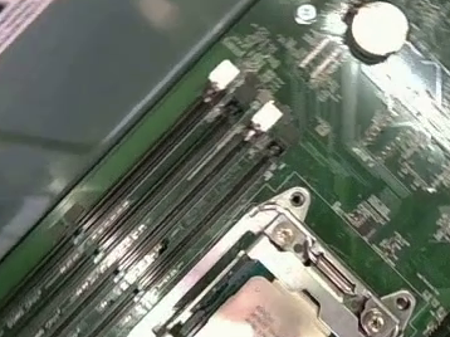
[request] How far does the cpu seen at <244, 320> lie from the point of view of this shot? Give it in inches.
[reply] ~7.1 inches
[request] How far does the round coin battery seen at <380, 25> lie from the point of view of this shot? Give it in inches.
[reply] ~7.2 inches
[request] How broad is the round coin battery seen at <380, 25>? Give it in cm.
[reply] ~2.3 centimeters
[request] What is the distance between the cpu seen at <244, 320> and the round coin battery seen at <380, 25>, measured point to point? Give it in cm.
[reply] ~11.8 centimeters
